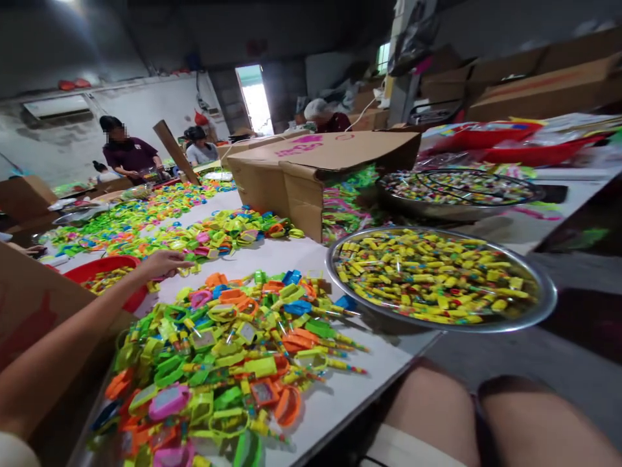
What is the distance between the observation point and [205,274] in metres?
0.610

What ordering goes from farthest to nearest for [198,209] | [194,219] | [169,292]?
[198,209], [194,219], [169,292]

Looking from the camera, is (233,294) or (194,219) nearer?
(233,294)

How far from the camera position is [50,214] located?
131.4 centimetres

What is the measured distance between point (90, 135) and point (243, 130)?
2826 mm

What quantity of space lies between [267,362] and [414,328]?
28.9 cm

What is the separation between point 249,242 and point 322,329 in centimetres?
44.2

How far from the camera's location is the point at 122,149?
144.7 cm

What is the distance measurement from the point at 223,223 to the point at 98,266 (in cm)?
49.0

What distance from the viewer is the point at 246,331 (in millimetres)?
351

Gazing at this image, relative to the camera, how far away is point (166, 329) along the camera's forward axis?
0.334 meters

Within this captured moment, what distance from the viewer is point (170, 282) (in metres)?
0.574

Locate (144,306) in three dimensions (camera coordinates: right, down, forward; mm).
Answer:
(-478, 289, 480)

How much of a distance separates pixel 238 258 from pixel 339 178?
0.584 m

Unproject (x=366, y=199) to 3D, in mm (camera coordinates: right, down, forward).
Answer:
(188, -167, 843)

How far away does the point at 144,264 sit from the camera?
357 millimetres

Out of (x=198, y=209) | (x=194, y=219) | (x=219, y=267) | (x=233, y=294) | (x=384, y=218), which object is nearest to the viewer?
(x=233, y=294)

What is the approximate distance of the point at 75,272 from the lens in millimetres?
516

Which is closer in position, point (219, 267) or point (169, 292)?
point (169, 292)

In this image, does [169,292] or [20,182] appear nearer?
[169,292]

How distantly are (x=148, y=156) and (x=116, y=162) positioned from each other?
30.4 centimetres

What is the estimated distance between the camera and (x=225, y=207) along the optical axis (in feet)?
3.816

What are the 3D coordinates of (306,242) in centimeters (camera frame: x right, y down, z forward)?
(-2.2, 4.2, 73.6)
